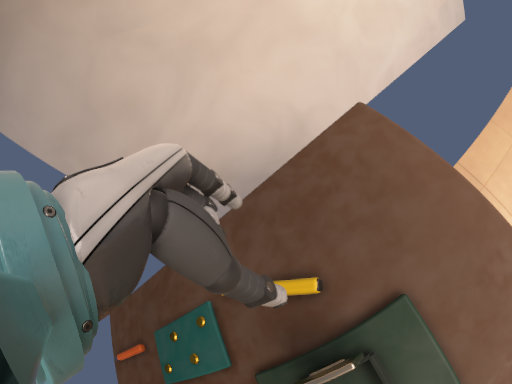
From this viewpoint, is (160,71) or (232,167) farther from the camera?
(232,167)

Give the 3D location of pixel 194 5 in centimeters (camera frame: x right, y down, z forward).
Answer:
(-25.7, -77.9, 70.0)

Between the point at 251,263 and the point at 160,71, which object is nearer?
the point at 251,263

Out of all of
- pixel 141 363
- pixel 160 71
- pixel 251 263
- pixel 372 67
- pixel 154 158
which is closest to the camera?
pixel 154 158

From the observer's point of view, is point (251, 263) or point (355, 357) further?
point (251, 263)

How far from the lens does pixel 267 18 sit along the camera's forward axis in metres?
0.837

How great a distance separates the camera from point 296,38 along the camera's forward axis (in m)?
0.945

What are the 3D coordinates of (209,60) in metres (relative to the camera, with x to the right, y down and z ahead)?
(-0.210, -0.595, 0.896)

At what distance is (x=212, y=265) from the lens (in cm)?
9.2

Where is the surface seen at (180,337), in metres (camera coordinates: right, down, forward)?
(-0.149, 0.287, 0.368)

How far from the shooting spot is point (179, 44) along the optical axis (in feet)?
2.617

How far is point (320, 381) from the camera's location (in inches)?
5.93

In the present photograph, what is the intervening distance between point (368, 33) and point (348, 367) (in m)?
1.527

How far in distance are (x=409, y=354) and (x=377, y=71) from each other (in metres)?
1.581

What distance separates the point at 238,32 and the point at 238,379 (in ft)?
3.835

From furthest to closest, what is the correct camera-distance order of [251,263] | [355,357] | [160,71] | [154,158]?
1. [160,71]
2. [251,263]
3. [355,357]
4. [154,158]

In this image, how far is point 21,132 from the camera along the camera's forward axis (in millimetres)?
676

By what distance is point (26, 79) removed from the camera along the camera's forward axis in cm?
55.3

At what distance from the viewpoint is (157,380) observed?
0.354m

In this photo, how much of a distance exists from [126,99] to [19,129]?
25.07 inches

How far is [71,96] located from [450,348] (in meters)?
1.357

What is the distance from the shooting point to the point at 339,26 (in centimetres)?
95.0

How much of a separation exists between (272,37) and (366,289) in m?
1.088
